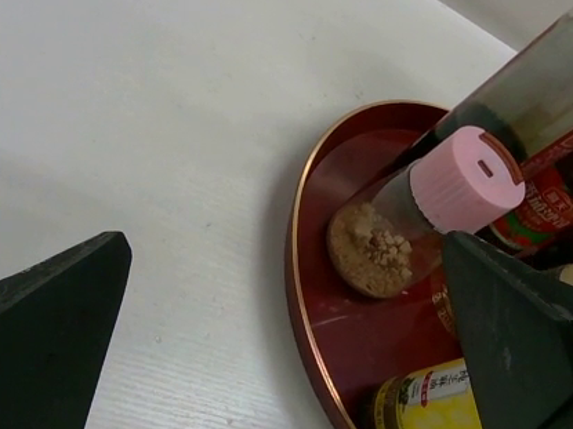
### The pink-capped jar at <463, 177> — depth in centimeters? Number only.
24.4

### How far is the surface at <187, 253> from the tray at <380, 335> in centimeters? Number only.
12.2

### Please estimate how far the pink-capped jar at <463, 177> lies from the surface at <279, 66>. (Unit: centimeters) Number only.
19.0

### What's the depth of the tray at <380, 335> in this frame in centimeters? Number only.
31.5

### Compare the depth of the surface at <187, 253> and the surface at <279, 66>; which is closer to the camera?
surface at <187, 253>

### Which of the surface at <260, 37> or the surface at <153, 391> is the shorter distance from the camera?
surface at <153, 391>

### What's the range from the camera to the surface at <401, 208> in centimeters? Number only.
27.7

